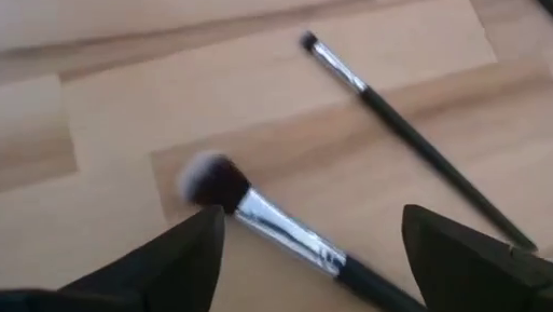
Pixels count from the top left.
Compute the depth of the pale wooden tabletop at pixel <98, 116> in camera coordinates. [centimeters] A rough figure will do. Roughly 16 centimeters
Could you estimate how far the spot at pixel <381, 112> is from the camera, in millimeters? Roughly 168 millimeters
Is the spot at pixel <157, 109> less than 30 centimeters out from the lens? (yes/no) Yes
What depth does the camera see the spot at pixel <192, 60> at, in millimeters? Roughly 166 millimeters
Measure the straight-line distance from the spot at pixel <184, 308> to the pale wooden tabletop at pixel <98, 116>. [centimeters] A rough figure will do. Roughly 11 centimeters
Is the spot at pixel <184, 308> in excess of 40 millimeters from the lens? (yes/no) Yes
